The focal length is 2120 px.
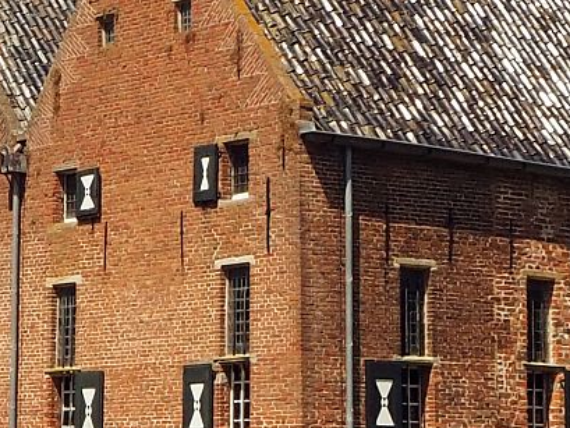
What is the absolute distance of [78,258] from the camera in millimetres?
29247

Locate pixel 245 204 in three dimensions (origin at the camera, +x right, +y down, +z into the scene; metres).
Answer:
(-0.49, -0.12, 26.84)

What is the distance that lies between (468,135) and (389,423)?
13.3 ft

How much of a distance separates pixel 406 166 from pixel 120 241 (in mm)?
4137

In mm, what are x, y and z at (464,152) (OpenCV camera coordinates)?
(2303, -787, 27402)

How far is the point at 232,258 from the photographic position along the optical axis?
2688 cm

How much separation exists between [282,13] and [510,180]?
12.3 feet

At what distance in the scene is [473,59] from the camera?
29.8 m

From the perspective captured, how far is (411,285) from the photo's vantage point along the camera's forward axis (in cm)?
2719

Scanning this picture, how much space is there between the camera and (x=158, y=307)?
2793cm

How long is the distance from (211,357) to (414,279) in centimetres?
279

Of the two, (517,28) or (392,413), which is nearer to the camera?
(392,413)

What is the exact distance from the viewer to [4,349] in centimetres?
3041

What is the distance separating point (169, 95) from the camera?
28.1m

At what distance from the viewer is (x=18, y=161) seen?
99.6 feet

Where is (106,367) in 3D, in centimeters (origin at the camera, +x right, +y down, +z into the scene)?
(-242, 208, 2862)

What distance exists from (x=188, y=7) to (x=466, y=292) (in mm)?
5247

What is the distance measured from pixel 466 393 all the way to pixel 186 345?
12.0ft

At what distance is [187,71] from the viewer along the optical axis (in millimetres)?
27992
